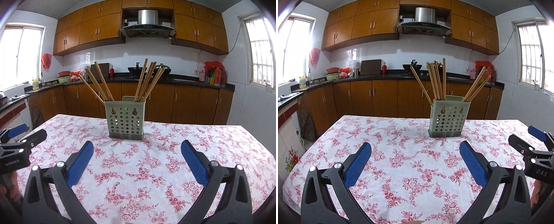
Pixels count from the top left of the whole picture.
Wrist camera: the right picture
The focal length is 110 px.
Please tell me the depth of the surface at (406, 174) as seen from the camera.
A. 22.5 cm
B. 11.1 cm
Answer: A
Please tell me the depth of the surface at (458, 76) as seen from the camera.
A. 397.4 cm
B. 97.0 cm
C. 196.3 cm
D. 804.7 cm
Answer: C
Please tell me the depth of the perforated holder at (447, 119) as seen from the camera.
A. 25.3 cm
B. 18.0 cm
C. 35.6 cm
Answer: C
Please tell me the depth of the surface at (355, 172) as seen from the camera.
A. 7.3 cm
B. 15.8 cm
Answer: A
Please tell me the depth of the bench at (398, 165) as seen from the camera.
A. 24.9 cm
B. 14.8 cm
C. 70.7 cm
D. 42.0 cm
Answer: A
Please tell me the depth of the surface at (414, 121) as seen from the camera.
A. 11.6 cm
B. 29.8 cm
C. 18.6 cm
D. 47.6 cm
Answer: D
